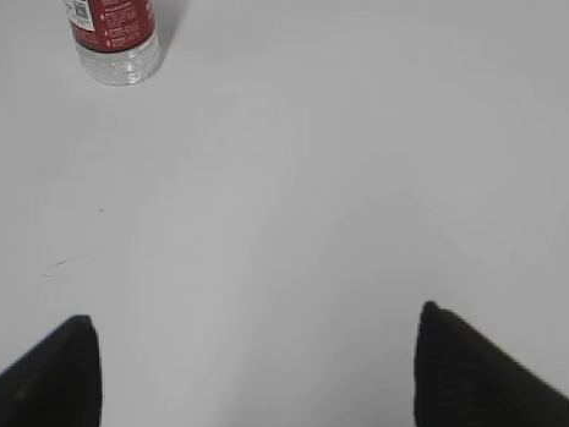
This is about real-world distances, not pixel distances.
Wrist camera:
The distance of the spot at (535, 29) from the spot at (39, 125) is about 419 mm.
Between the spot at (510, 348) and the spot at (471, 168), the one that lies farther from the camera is the spot at (471, 168).
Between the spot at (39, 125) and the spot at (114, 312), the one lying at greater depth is the spot at (39, 125).
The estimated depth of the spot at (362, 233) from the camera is 399 mm.
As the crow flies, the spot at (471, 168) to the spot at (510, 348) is 138 mm.
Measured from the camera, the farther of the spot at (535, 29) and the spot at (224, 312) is the spot at (535, 29).
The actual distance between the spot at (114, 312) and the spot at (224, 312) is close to 66 mm.
